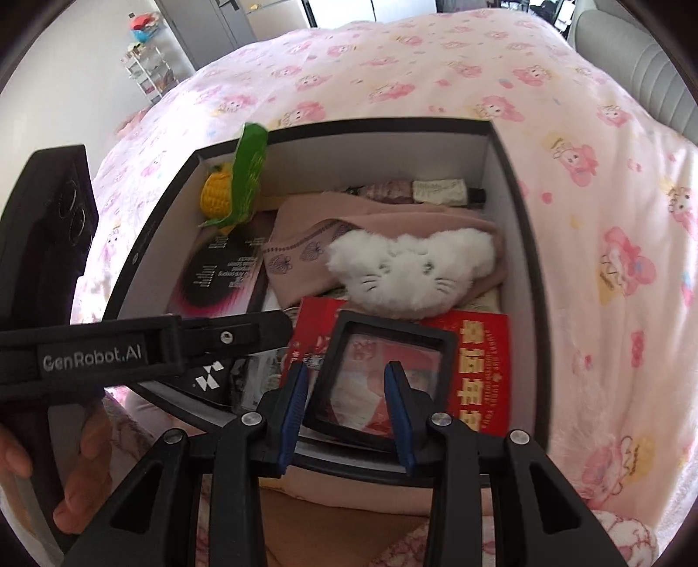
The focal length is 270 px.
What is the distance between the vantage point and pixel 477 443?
6.7cm

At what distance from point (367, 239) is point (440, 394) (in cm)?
10.1

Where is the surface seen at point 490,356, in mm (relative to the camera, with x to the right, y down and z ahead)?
(85, 34, 139)

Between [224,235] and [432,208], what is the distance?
0.20 metres

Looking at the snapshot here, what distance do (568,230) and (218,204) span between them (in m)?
0.34

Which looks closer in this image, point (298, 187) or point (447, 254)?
point (447, 254)

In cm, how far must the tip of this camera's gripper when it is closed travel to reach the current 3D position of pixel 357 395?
2.4

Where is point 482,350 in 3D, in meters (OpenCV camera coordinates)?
(0.081, 0.031, 0.142)

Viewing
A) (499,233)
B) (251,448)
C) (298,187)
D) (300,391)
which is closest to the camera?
(251,448)

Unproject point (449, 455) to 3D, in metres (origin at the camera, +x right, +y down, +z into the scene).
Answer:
(0.028, 0.042, 0.059)

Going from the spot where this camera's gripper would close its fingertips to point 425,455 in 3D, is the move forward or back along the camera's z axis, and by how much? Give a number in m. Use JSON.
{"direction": "back", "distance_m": 0.063}

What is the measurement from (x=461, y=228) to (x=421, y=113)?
0.27 meters

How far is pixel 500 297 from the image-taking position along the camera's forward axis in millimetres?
168

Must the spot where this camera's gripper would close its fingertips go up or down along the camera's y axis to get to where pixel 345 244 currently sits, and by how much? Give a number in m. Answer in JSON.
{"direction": "up", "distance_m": 0.070}

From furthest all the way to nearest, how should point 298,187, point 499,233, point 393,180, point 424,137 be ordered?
point 298,187 → point 393,180 → point 424,137 → point 499,233

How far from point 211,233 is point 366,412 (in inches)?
9.18

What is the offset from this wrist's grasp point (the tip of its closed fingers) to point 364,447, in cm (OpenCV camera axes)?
(0.9, 4.4, 0.0)

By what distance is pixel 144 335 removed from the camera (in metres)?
0.06

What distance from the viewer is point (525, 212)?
0.12 metres

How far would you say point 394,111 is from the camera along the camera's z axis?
322 mm

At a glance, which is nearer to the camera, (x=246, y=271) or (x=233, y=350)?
(x=233, y=350)

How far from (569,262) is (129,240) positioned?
608 millimetres

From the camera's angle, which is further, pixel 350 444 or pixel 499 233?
pixel 499 233

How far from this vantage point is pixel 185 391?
7.20 inches

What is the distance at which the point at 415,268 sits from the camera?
140 mm

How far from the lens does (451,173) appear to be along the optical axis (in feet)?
0.70

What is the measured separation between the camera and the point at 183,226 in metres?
0.24
